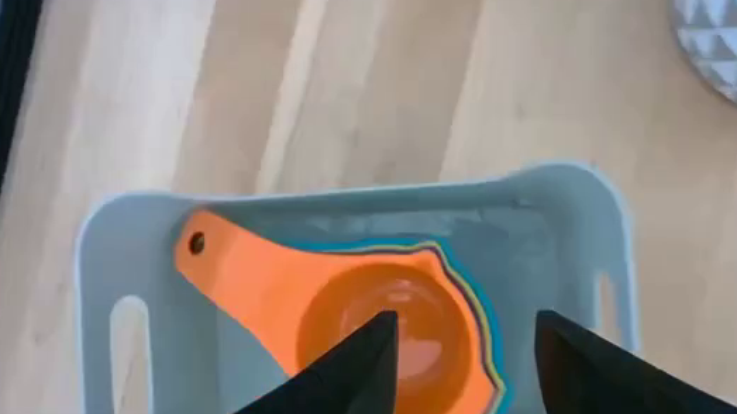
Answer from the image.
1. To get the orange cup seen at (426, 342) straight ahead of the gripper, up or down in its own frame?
Down.
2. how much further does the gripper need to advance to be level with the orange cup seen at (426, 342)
0.050 meters.
